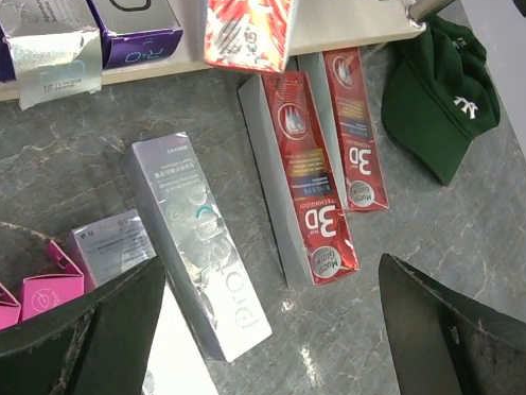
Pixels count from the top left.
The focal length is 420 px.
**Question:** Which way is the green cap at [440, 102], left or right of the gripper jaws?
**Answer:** Right.

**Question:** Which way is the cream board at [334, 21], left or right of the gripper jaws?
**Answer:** Right.

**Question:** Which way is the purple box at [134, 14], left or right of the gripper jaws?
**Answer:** Left.

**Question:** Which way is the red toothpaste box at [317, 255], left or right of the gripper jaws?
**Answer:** Right.

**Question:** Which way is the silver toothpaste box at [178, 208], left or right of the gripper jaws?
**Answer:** Left.

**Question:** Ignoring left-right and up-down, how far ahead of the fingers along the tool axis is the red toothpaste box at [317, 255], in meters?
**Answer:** 0.123 m.

